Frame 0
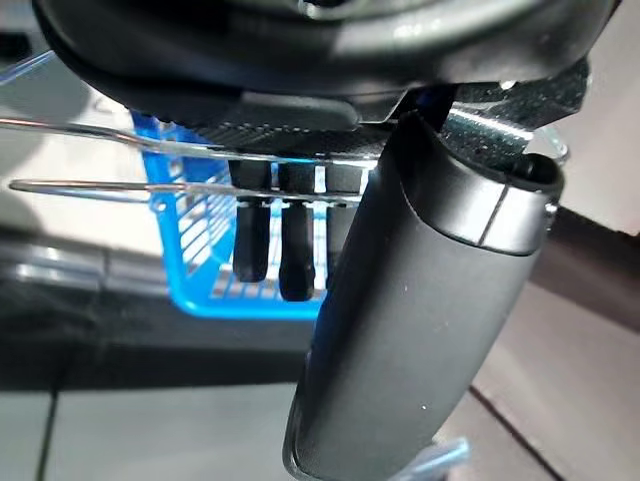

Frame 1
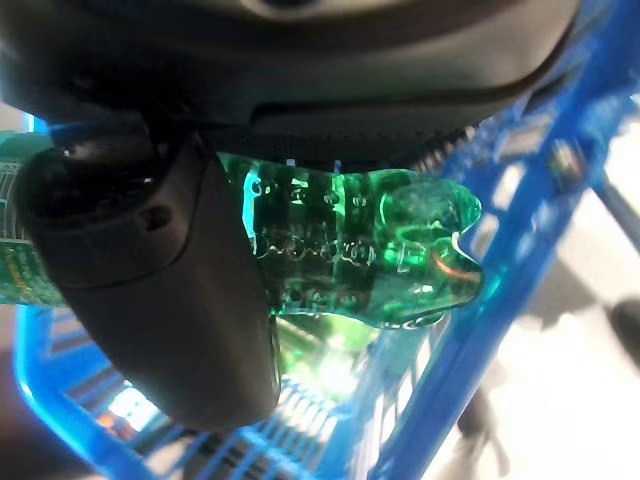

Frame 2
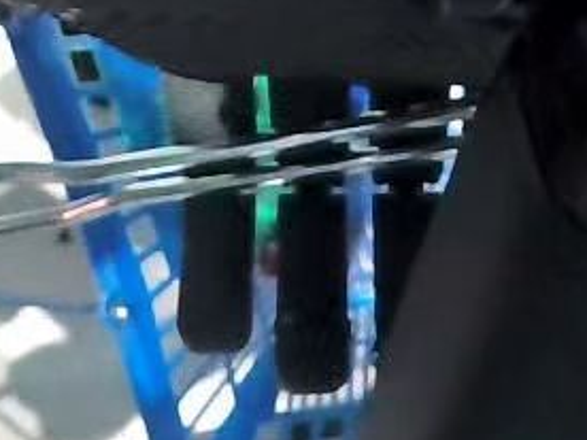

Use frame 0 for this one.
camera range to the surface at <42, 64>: 19.3 inches
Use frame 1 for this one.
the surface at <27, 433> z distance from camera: 13.9 inches
